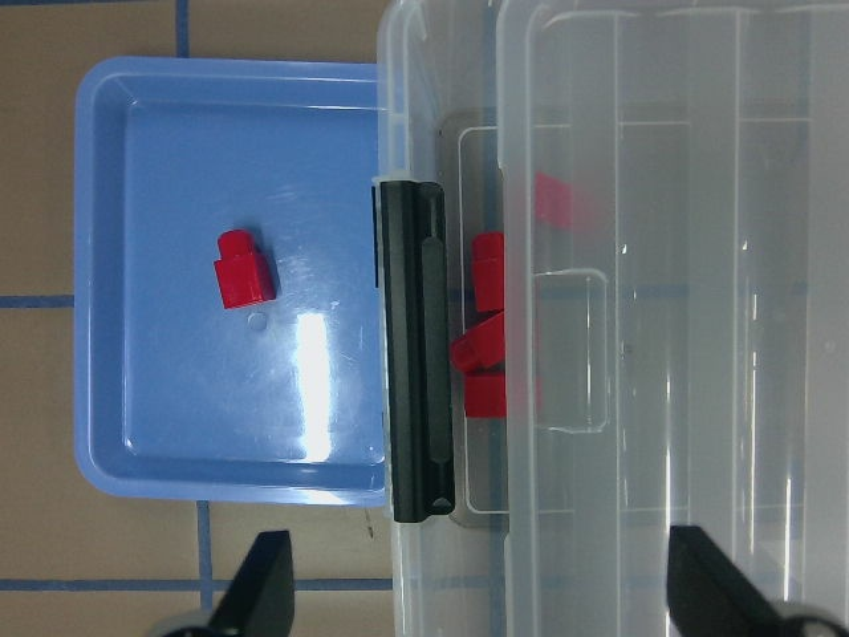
the blue tray seen at x=207, y=401 left/right from fingers:
19.3 cm left
fingertip-to-red block seen at x=243, y=272 displacement:
15.6 cm left, 5.9 cm up and 31.6 cm forward
estimated depth of the blue tray seen at x=207, y=401:
49.8 cm
